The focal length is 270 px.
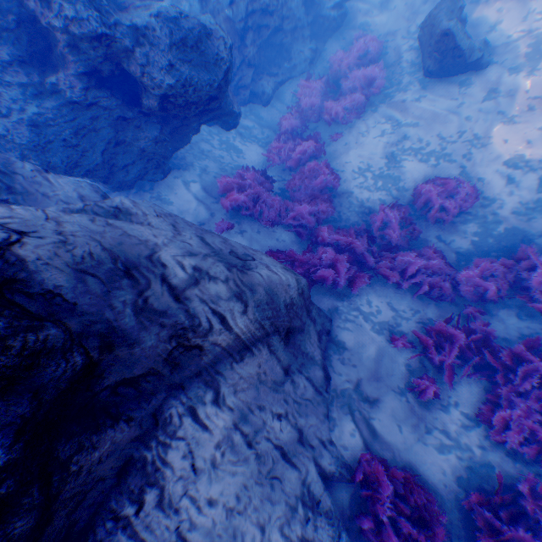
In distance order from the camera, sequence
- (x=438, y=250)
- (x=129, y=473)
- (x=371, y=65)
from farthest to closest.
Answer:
(x=371, y=65), (x=438, y=250), (x=129, y=473)

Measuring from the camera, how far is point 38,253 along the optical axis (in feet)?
7.43

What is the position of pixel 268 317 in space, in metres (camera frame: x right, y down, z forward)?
(-0.04, 0.59, 3.48)

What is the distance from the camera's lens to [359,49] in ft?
30.9

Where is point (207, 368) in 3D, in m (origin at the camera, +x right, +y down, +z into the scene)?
(-0.76, 1.18, 3.26)

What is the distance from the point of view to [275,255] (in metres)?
6.23

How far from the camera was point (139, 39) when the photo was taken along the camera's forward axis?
5.26m

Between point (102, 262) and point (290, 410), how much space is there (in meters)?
3.11

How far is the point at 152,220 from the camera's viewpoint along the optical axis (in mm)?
3785

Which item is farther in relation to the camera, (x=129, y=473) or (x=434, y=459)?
(x=434, y=459)

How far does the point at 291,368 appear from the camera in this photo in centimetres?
420

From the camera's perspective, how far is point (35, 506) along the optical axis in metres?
1.86

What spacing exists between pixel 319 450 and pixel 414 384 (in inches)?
86.5

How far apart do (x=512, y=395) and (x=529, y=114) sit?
694 cm

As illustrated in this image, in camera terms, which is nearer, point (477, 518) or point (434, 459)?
point (477, 518)

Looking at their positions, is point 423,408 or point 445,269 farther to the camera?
point 445,269

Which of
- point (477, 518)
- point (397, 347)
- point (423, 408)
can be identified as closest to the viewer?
point (477, 518)

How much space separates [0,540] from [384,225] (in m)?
8.06

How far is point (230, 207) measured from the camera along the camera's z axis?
734cm

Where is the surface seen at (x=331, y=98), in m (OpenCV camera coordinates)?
(2.20, -6.26, 9.84)

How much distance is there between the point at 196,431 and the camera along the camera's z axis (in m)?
3.03

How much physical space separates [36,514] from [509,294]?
309 inches

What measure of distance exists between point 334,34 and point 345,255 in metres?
9.51
